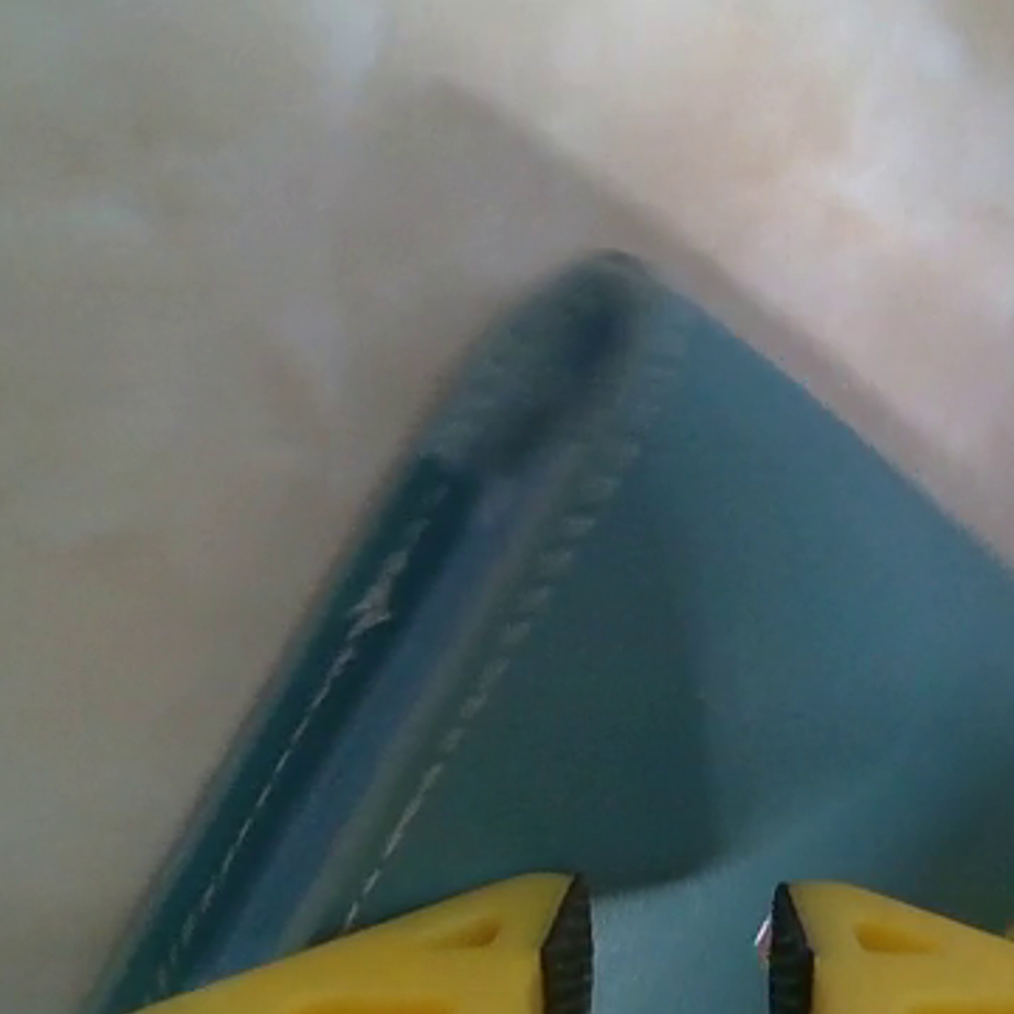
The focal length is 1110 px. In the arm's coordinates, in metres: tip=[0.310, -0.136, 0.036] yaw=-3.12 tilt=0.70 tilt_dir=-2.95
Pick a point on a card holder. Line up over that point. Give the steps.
Card holder: at (775, 660)
Spot straight below the gripper: (649, 906)
Offset right in the picture ≈ 0.015 m
Offset up in the picture ≈ 0.020 m
Picture right, in the arm's axes = (cos(yaw), sin(yaw)) = (cos(-3.12), sin(-3.12)) = (-1.000, -0.022)
Picture up, in the arm's axes = (-sin(yaw), cos(yaw)) = (0.022, -1.000)
Move = offset right × picture right + offset up × picture up = 0.015 × (-1.000, -0.022) + 0.020 × (0.022, -1.000) = (-0.015, -0.020) m
Goal = tip + move = (0.310, -0.136) + (-0.015, -0.020) = (0.295, -0.156) m
Distance to move = √((-0.015)² + (-0.020)²) = 0.025 m
Lined up before moving (within 0.02 m)? 0.025 ≥ 0.02, so no
